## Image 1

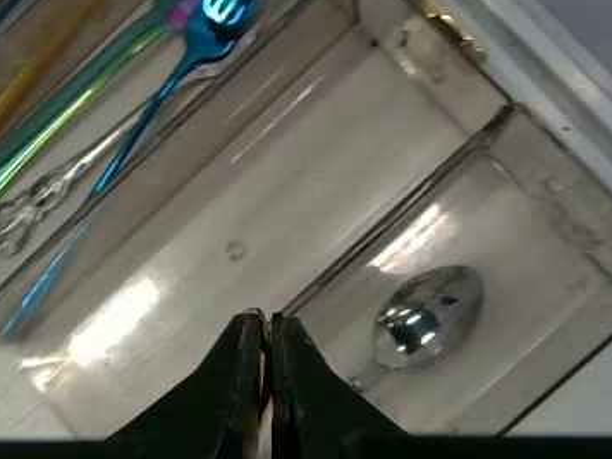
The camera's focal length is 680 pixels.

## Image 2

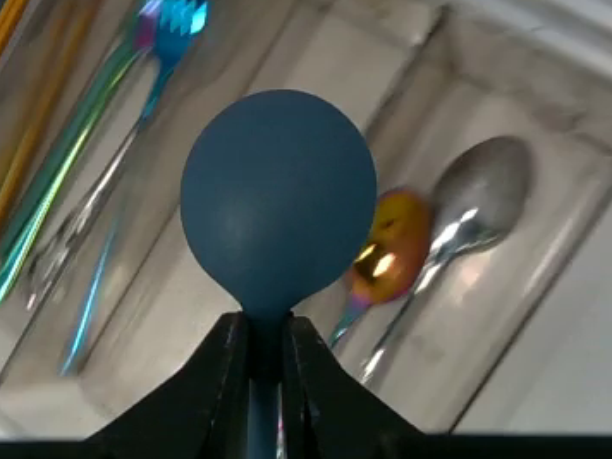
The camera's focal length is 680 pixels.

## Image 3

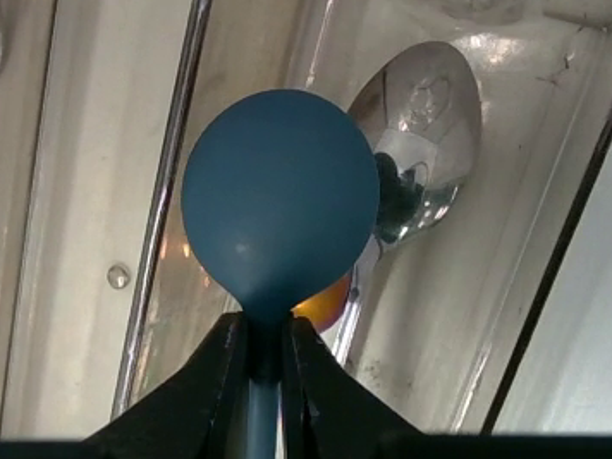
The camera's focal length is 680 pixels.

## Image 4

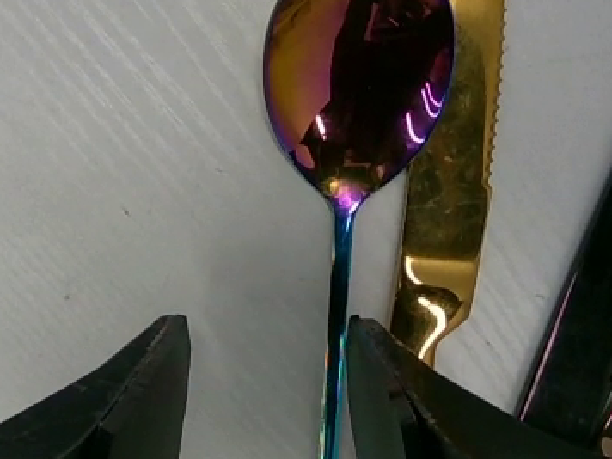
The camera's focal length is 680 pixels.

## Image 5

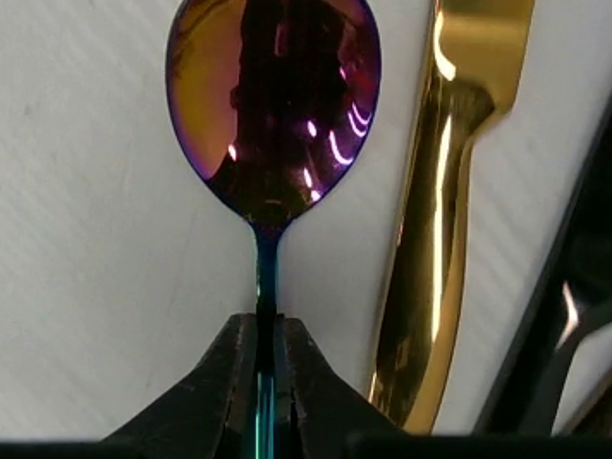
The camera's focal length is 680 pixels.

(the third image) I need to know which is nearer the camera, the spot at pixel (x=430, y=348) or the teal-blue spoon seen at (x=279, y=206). The teal-blue spoon seen at (x=279, y=206)
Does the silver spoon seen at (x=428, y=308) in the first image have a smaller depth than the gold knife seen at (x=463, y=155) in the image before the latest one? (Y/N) N
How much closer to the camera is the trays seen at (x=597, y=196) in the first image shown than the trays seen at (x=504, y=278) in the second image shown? 4.6 cm
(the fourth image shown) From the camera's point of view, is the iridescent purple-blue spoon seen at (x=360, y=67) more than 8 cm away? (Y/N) Y
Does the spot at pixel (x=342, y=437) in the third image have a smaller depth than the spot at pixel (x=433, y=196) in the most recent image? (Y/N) Y
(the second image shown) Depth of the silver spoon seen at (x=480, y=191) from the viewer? Roughly 28.2 cm
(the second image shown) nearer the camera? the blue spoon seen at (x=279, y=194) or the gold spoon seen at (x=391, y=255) The blue spoon
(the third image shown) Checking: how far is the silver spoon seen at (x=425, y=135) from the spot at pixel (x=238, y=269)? Roughly 7.1 cm
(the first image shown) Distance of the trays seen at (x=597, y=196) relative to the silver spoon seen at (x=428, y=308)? Roughly 7.2 cm
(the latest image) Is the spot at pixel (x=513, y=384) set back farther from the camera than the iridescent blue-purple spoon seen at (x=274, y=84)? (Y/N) Y
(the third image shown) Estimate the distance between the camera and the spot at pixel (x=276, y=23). Roughly 18.4 cm
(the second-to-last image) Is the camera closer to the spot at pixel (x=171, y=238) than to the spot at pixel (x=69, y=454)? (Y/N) N
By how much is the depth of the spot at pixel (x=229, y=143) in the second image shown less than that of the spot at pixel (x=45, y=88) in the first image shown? 17.7 cm
